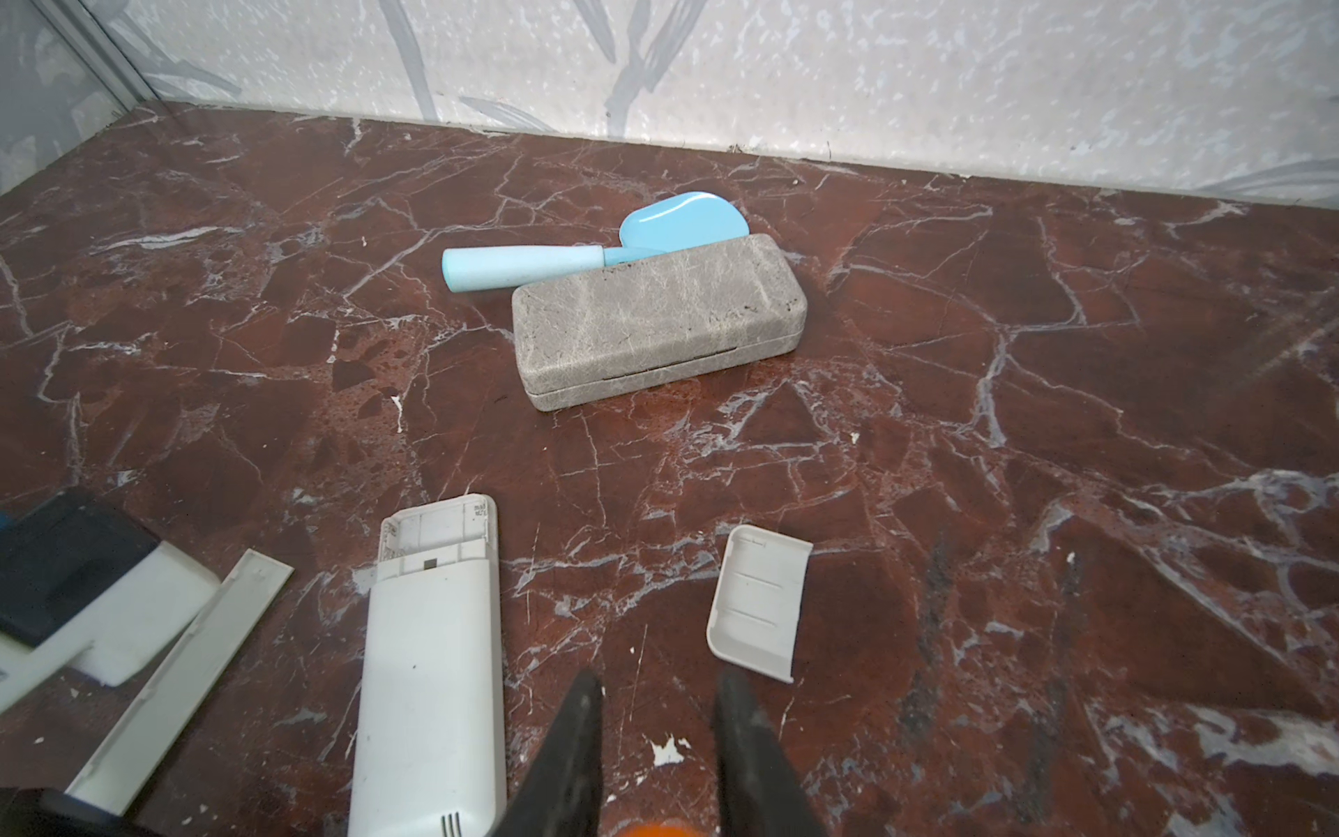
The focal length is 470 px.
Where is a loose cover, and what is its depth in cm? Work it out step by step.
Location: (761, 602)
Endpoints: (715, 591), (800, 611)
Apparent size = sqrt((800 - 715)^2 + (611 - 591)^2) = 87 px
True size: about 3.9 cm
Distance from the camera = focal length * true size / apparent size = 470 * 3.9 / 87 = 21.1 cm
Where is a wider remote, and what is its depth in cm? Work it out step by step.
Location: (427, 653)
Endpoints: (363, 665), (501, 665)
Apparent size = 501 - 363 = 138 px
True size: about 5.6 cm
Distance from the camera = focal length * true size / apparent size = 470 * 5.6 / 138 = 19.1 cm
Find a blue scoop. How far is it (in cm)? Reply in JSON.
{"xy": [579, 256], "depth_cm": 31.3}
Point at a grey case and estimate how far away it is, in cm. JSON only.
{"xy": [653, 319], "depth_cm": 25.6}
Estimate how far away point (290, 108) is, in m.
0.535
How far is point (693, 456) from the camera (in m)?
0.251
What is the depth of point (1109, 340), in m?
0.272
